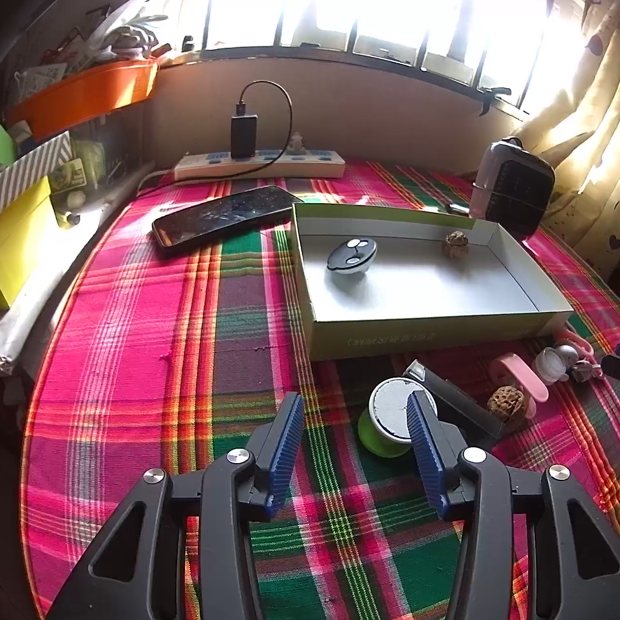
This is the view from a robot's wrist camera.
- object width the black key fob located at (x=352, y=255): 41 mm
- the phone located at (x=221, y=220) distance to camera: 257 mm
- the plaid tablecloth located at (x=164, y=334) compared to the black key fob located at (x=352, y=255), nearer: the plaid tablecloth
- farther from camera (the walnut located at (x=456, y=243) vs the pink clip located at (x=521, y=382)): the walnut
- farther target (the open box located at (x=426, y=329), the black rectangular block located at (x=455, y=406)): the open box
